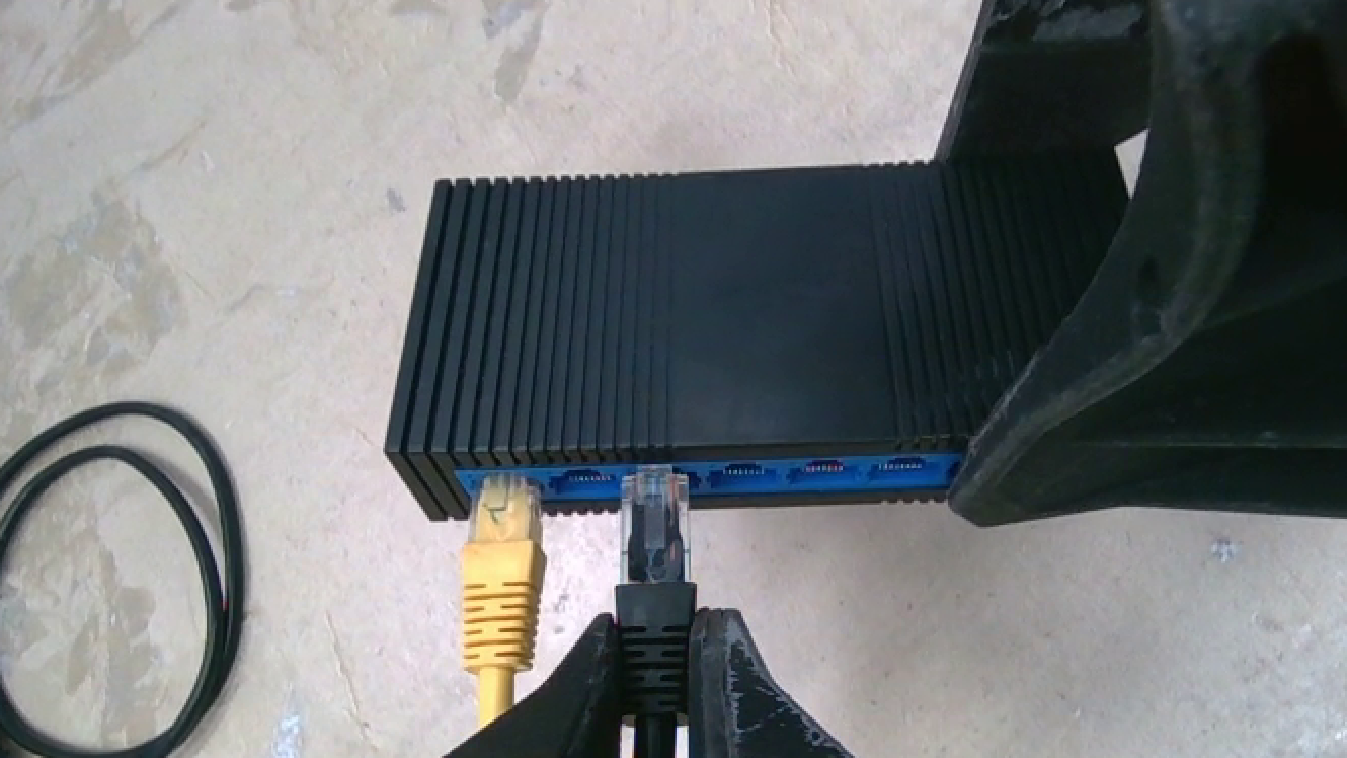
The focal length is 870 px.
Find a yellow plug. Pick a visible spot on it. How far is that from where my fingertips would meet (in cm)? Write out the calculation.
Where the fingertips would meet: at (673, 623), depth ≈ 14.8 cm
Yellow plug: at (501, 554), depth ≈ 14.9 cm
Ahead = object depth - fingertip depth = 14.9 - 14.8 = 0.1 cm
Right of the fingertips ≈ -3.0 cm
Down from the fingertips ≈ -1.1 cm
Total distance = √(ahead² + right² + down²) = √(0.1² + (-3.0)² + (-1.1)²) = 3.2 cm
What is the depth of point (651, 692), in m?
0.134
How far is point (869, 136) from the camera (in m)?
0.270
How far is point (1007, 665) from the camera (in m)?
0.237
